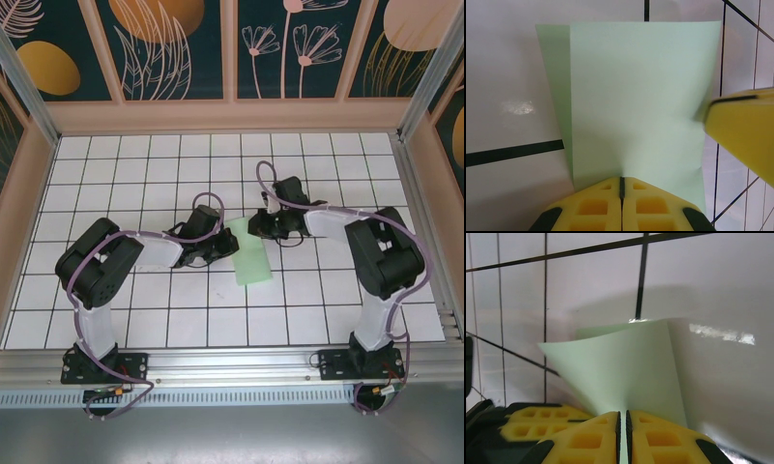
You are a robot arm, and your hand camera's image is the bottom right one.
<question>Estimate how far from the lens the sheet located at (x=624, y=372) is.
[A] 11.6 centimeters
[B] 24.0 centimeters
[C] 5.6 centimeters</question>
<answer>[A] 11.6 centimeters</answer>
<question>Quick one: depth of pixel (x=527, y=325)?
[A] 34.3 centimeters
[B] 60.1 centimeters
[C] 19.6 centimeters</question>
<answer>[C] 19.6 centimeters</answer>
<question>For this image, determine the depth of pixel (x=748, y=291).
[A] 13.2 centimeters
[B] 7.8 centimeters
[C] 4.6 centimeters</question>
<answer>[B] 7.8 centimeters</answer>
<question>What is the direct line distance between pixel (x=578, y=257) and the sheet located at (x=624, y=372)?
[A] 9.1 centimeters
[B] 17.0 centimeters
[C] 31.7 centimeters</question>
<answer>[A] 9.1 centimeters</answer>
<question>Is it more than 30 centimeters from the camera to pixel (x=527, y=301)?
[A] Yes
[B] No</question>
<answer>[B] No</answer>
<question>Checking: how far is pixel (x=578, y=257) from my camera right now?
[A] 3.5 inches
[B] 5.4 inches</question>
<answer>[B] 5.4 inches</answer>
